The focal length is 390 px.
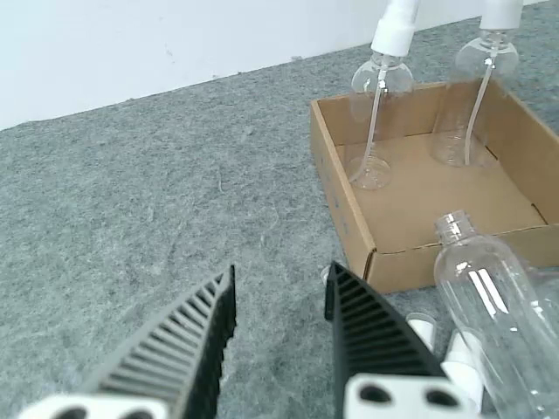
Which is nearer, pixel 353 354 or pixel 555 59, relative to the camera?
pixel 353 354

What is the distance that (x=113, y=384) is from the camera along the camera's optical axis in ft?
0.259

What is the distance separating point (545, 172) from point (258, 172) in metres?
0.205

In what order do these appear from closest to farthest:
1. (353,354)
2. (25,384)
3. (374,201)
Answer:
(353,354), (25,384), (374,201)

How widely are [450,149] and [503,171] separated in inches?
1.71

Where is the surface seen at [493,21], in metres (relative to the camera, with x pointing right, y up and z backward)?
(0.140, 0.125, -0.257)

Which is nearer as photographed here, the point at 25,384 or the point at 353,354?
the point at 353,354

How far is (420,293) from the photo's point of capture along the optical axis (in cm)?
23.5

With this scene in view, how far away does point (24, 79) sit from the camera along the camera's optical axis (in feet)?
1.289

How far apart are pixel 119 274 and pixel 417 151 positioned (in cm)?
25.6

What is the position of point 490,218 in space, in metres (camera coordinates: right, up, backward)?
(0.153, -0.004, -0.286)

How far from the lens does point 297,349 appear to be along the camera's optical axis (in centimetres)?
22.5

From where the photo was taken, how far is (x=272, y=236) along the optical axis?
27.2 cm

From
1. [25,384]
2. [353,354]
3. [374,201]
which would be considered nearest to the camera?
[353,354]

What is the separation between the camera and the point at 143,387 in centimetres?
7.9

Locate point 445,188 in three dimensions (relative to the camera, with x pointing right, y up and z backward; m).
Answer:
(0.131, 0.018, -0.309)

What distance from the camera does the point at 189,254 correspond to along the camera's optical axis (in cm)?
26.9

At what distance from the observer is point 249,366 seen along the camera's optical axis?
8.66 inches

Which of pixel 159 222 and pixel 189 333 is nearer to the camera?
pixel 189 333

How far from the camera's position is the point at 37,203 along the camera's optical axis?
31.5 centimetres

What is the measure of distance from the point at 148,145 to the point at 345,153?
17.2cm

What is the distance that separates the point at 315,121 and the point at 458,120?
112mm

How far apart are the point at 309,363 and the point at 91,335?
0.132m
